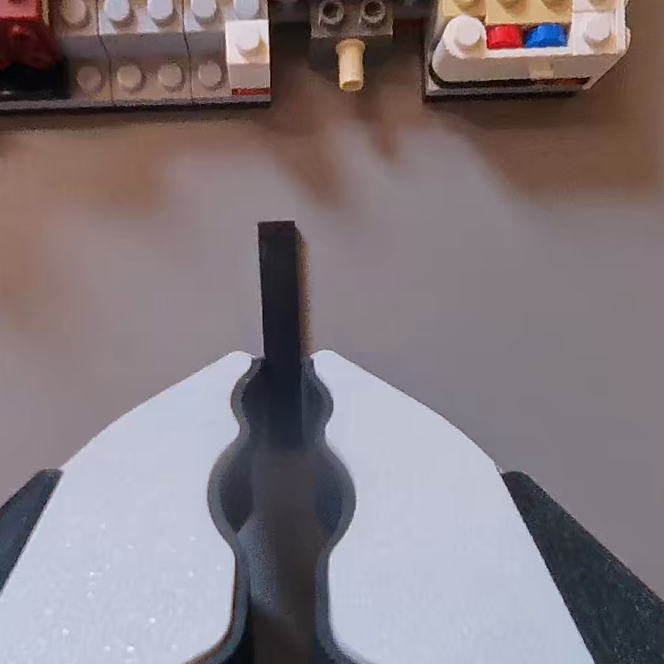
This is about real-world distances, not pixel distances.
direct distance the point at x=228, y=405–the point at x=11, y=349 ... 2.5 in
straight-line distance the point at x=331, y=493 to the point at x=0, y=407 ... 3.2 in
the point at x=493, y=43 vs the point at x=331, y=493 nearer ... the point at x=331, y=493
